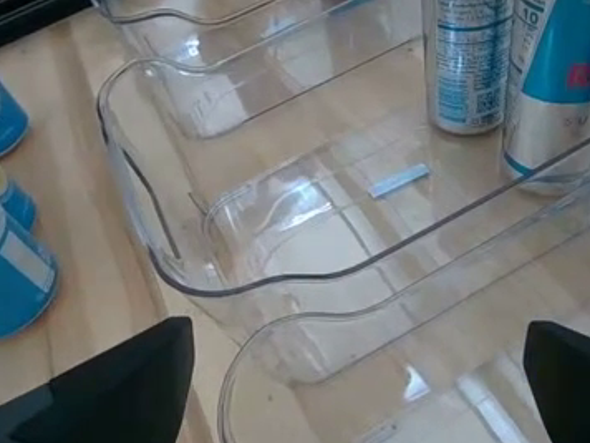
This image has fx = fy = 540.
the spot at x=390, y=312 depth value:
0.277 metres
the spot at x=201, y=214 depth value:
0.354 metres
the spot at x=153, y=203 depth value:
0.365 metres
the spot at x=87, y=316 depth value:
0.324 metres
